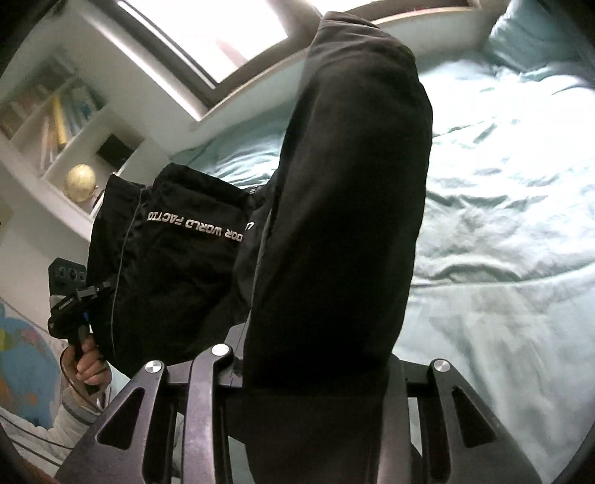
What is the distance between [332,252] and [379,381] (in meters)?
0.052

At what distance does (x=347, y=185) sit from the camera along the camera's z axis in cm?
6.8

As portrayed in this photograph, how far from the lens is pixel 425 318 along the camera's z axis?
27.4cm

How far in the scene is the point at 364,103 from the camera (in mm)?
70

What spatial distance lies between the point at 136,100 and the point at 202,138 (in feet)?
1.425

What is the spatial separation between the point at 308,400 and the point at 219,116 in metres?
1.076

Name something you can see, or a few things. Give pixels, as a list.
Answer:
- black garment (334, 208)

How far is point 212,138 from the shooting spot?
3.281 feet

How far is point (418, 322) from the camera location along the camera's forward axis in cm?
27.7

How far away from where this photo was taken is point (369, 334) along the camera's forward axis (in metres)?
0.074

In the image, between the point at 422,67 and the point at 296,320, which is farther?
the point at 422,67

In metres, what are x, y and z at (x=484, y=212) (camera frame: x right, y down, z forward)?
(0.298, -0.057, 0.274)

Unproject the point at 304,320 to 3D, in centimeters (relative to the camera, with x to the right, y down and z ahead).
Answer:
(0.2, 2.3, 7.1)

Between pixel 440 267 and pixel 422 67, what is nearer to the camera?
pixel 440 267

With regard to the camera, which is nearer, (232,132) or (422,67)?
(422,67)

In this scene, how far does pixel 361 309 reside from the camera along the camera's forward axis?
72 mm

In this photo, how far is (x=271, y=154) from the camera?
2.440 feet
